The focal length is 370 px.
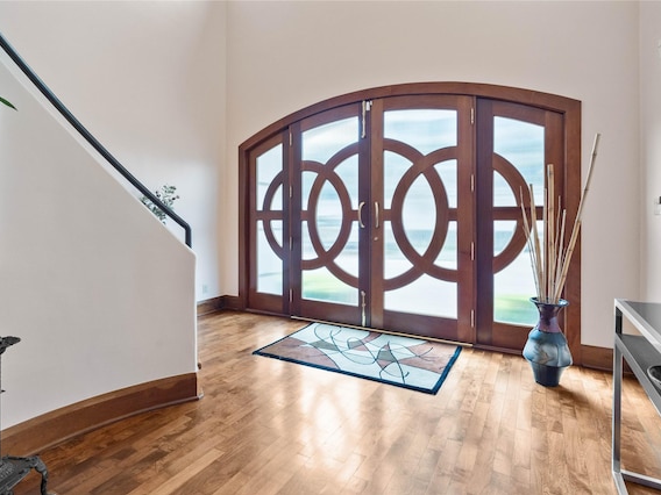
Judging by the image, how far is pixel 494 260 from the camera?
10.3 ft

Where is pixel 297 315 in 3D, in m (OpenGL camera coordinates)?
(-0.38, -0.78, -4.21)

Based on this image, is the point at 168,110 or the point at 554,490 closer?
the point at 554,490

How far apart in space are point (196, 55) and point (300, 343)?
347 cm

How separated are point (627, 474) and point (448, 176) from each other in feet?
7.87

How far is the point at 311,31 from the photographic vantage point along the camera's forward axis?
157 inches

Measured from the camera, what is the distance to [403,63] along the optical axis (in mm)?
3484

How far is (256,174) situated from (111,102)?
63.9 inches

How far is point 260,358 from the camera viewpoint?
2979 mm

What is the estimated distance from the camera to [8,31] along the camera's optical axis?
2806 mm

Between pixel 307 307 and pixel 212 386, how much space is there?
1.79 metres

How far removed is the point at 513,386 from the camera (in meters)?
2.44

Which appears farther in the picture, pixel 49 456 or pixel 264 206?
pixel 264 206

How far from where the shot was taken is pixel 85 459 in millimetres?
1666

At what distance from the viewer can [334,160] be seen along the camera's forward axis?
389cm

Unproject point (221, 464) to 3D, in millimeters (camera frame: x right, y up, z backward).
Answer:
(-486, -971, -1642)

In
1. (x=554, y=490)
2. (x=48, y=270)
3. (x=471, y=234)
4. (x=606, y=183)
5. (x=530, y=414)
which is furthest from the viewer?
(x=471, y=234)

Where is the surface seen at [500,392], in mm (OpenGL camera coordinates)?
(1105, -938, -2353)

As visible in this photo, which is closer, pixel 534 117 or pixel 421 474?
pixel 421 474

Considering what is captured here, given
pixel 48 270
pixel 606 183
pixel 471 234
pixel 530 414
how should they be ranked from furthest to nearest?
pixel 471 234 > pixel 606 183 > pixel 530 414 > pixel 48 270

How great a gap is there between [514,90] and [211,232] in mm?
3500

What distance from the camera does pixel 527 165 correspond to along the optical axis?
300 cm

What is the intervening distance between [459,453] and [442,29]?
3.37 m
